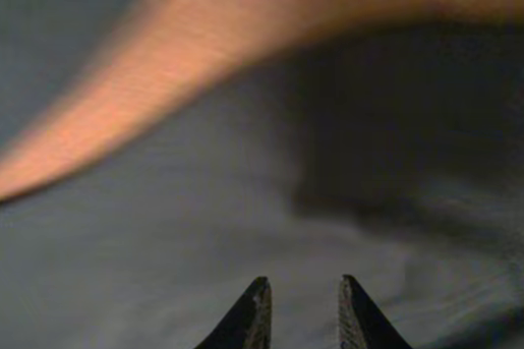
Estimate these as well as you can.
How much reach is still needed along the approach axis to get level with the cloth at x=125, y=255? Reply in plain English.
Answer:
I'd say 5.3 centimetres.
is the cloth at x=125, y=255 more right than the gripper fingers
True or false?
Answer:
False
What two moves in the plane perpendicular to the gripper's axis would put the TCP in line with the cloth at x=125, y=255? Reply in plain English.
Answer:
Go 8.4 centimetres to the left and 2.5 centimetres down.
